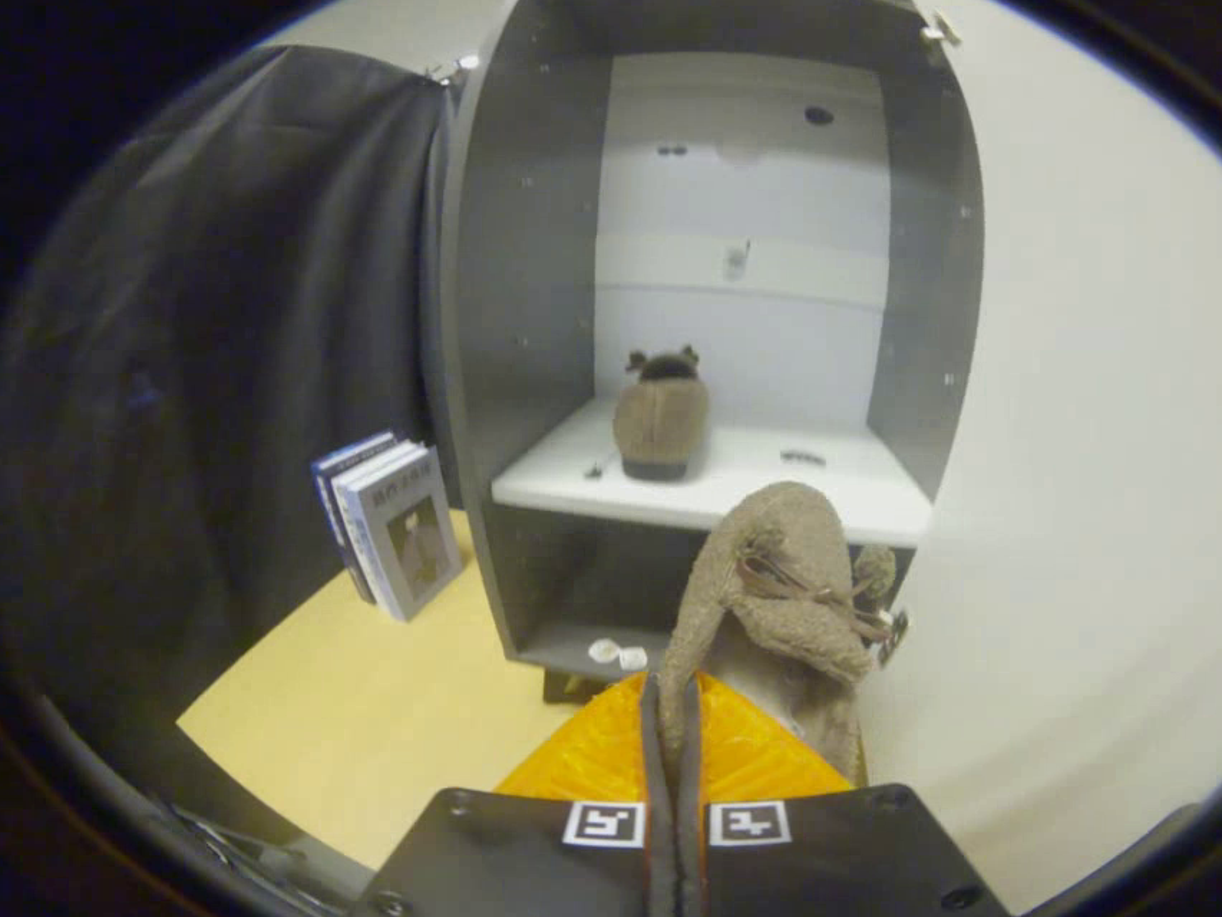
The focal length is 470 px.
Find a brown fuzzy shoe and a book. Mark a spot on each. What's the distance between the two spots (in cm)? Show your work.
Brown fuzzy shoe: at (661, 409), depth ≈ 31.0 cm
Book: at (395, 495), depth ≈ 53.0 cm
Offset in the image plane ≈ 36.0 cm
Depth offset = 53.0 - 31.0 = 22.0 cm
Distance = sqrt(offset in the image plane^2 + depth offset^2) = sqrt(36.0^2 + 22.0^2) = 42.2 cm
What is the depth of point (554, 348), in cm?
40.4
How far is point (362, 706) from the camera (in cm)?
42.5
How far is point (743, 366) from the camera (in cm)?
49.4
